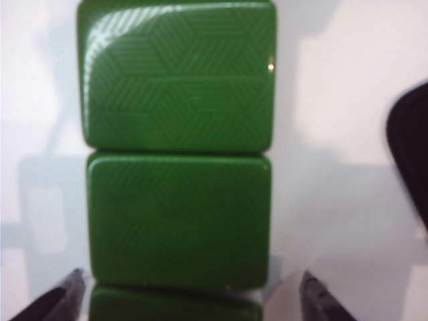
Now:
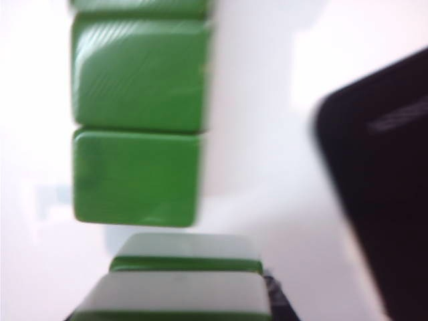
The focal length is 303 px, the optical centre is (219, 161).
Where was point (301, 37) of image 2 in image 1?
[384, 16]
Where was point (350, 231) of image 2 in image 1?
out of view
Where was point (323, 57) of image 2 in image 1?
[411, 43]
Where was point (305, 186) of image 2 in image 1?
[385, 209]
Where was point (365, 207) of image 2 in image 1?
out of view
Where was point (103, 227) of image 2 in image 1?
hidden
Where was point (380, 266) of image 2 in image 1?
out of view
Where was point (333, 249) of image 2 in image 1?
[416, 285]
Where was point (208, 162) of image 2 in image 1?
hidden
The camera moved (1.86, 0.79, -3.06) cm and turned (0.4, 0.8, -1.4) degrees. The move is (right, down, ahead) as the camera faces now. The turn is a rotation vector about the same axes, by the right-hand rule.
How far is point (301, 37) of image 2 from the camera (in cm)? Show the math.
Same point in image 1: (384, 16)
Lens distortion: small
With the camera's turn undone = (384, 16) rotated by (-0.4, -0.8, 1.4) degrees = (381, 24)
Parallax in x = 381 - 301 = 80 px
Pixels from centre = 381 - 219 = 162 px
Depth = (focal length · move right - pixels from centre · move ahead) / parallax = (303 · 1.86 - 162 · (-3.06)) / 80 = (563.58 - (-495.72)) / 80 = 1059.3 / 80 = 13.2 cm
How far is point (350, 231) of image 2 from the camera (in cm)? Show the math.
Same point in image 1: out of view, so can't triangulate
Depth by eye ≈ 14.7 cm
